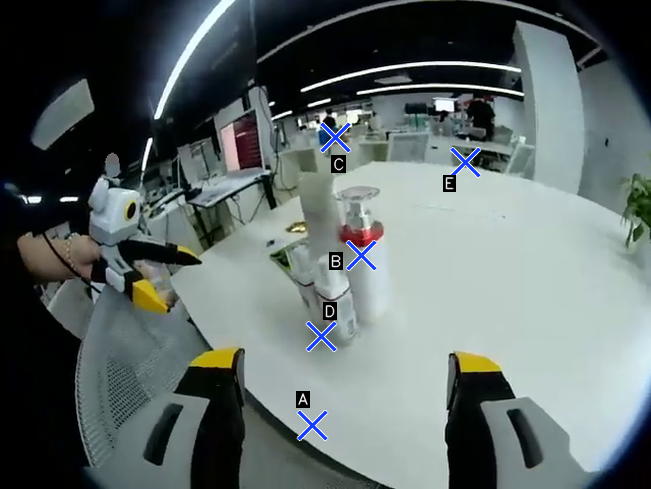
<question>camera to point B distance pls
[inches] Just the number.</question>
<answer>8.2</answer>
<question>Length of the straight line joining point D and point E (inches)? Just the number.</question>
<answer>116.8</answer>
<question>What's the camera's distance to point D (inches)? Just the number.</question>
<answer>10.3</answer>
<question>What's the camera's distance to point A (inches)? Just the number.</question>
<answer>6.4</answer>
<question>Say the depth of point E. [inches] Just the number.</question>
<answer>90.5</answer>
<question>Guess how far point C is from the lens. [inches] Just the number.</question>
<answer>117.3</answer>
